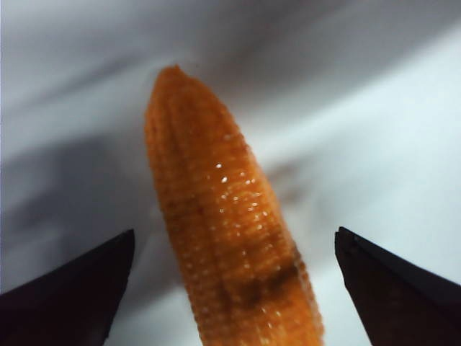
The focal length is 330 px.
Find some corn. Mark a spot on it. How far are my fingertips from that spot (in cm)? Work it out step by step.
Where the fingertips would meet: at (235, 239), depth ≈ 13.3 cm
Corn: at (227, 238), depth ≈ 12.1 cm
Ahead = object depth - fingertip depth = 12.1 - 13.3 = -1.2 cm
Right of the fingertips ≈ -0.3 cm
Down from the fingertips ≈ -0.3 cm
Distance = sqrt(ahead^2 + right^2 + down^2) = sqrt((-1.2)^2 + (-0.3)^2 + (-0.3)^2) = 1.3 cm
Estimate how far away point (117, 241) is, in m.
0.115
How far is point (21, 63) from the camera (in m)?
0.152
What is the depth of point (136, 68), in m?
0.157
